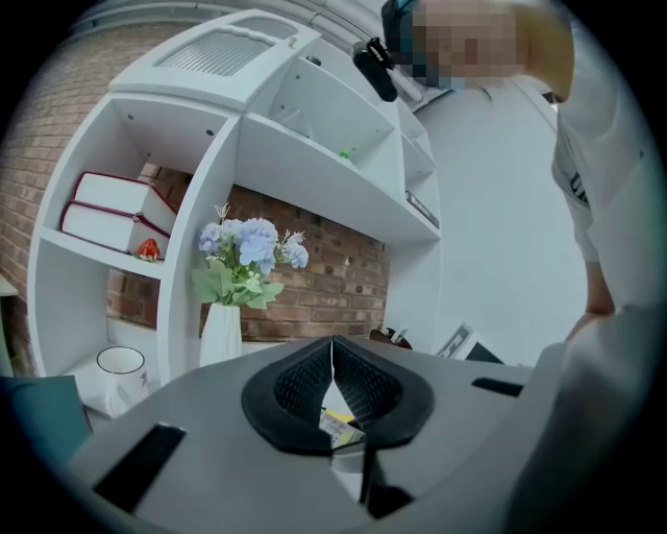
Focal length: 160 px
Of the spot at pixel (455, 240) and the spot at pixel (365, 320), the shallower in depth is the spot at pixel (455, 240).
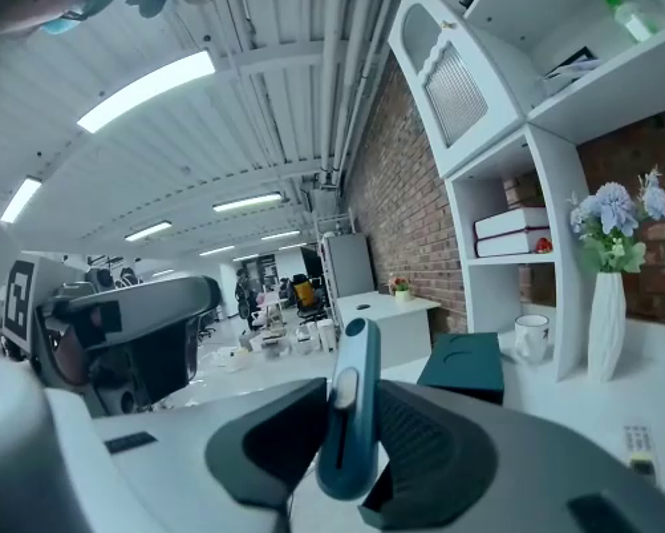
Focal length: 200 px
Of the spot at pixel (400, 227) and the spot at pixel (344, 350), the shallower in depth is the spot at pixel (344, 350).
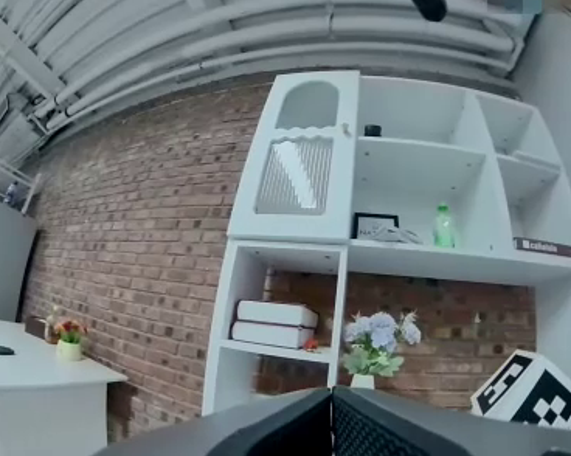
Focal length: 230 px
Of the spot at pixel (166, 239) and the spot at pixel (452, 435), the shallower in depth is the spot at pixel (452, 435).
